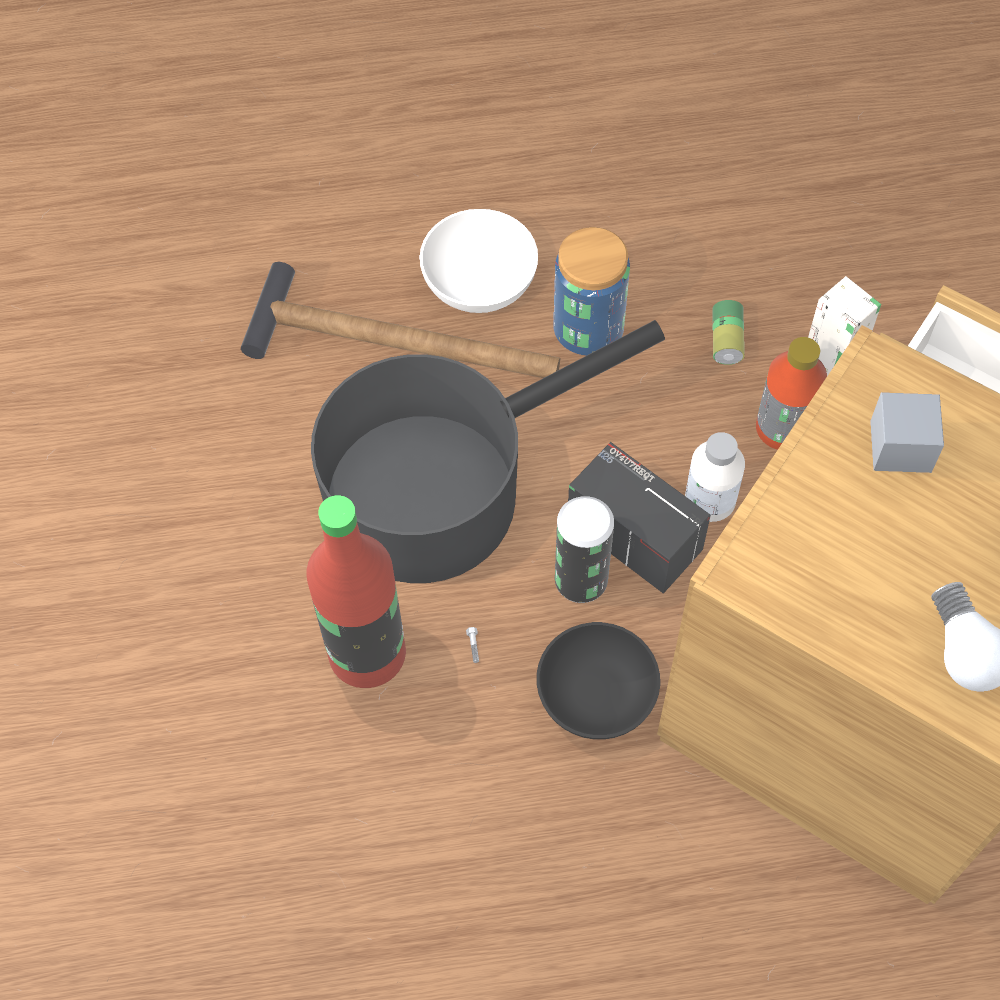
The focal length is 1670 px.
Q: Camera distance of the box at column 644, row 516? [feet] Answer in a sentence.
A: The camera is 5.3 ft from the box at column 644, row 516.
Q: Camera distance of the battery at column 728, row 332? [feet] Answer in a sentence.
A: The camera is 5.8 ft from the battery at column 728, row 332.
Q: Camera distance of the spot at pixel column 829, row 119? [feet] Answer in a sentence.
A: The camera is 6.3 ft from the spot at pixel column 829, row 119.
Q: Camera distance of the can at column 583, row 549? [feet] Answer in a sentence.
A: The camera is 5.0 ft from the can at column 583, row 549.
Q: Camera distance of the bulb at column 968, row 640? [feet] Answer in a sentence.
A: The camera is 3.9 ft from the bulb at column 968, row 640.
